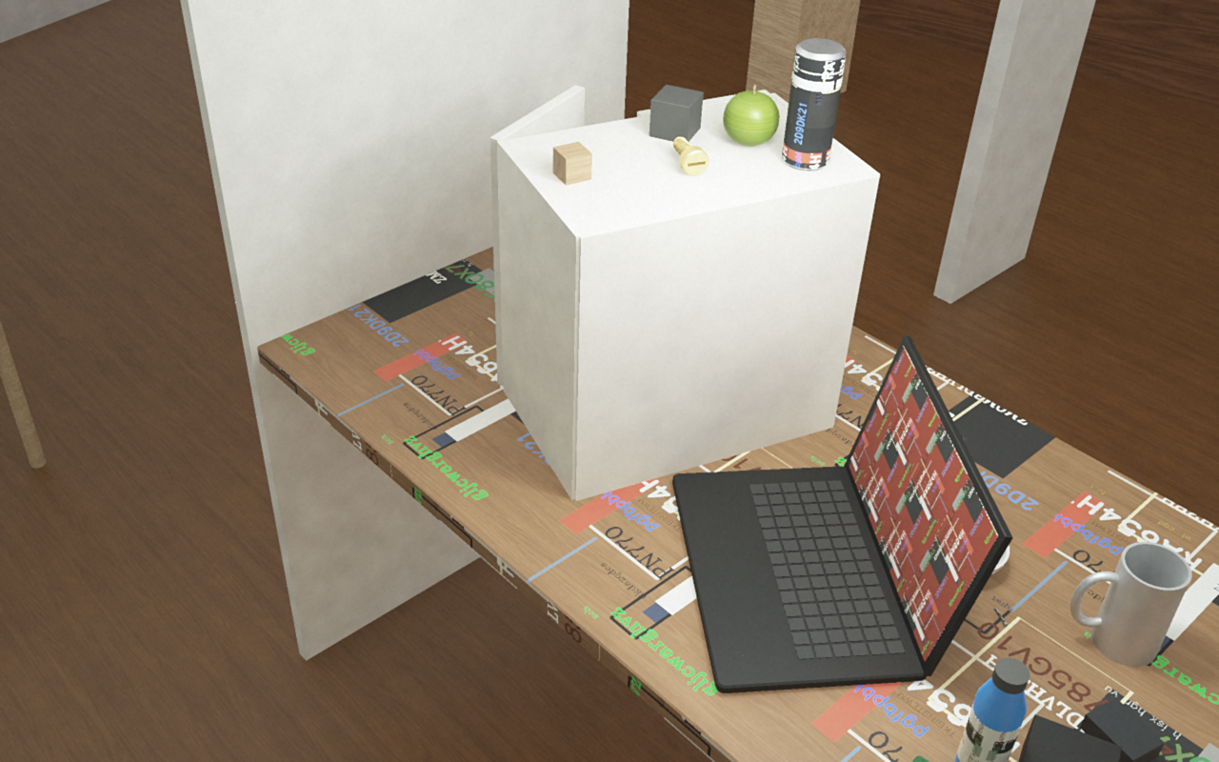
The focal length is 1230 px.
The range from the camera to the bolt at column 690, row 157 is 132 centimetres.
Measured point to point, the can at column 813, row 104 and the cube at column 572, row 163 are 26 centimetres apart.
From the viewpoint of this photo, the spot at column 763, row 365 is 145 centimetres away.
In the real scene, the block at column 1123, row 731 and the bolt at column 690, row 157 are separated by 72 centimetres, point to point.
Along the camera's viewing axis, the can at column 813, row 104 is 131 centimetres out.
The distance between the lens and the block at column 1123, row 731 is 118 centimetres.
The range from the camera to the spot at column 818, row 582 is 134 centimetres.
